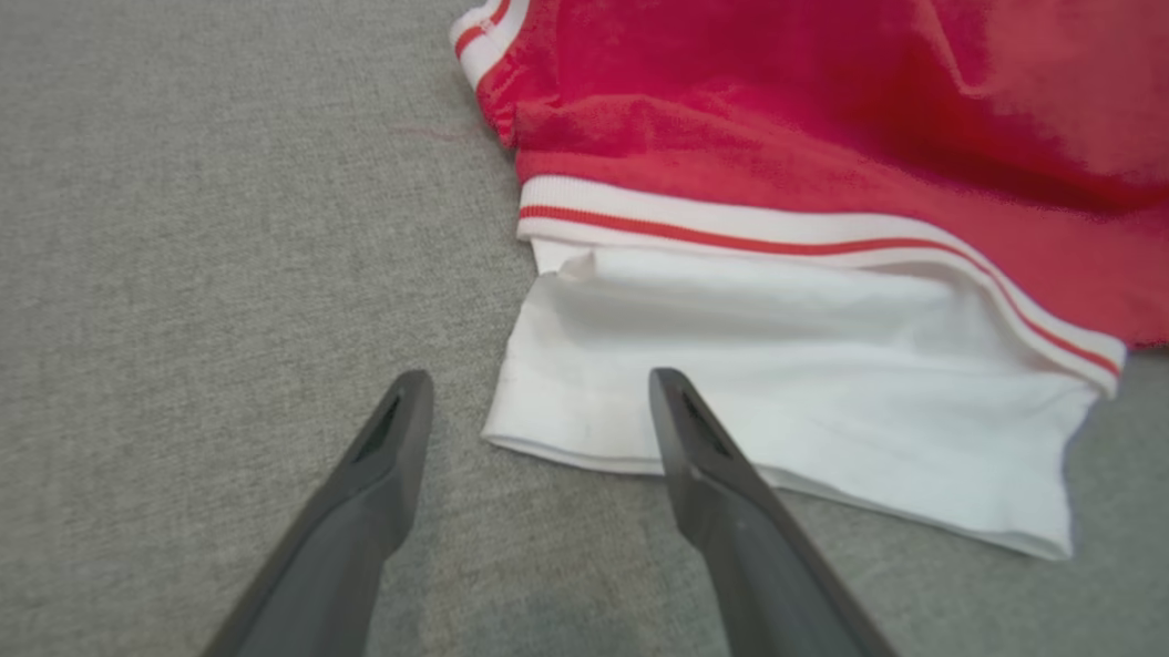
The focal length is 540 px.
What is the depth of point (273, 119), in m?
0.158
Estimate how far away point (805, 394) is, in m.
0.126
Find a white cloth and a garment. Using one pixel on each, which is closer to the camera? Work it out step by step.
White cloth: pixel (893, 408), depth ≈ 12.7 cm
Garment: pixel (923, 114), depth ≈ 15.1 cm
Depths: 12.7 < 15.1
Closer: white cloth
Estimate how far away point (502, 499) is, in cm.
11.3
